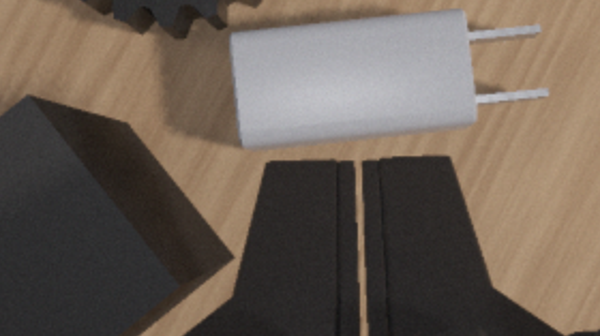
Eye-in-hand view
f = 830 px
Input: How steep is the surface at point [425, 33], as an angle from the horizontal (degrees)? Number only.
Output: 1
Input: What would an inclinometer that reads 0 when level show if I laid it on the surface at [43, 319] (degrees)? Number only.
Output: 0
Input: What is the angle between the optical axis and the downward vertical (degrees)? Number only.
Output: 5
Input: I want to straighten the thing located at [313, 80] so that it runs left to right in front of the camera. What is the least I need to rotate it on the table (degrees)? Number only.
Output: 6
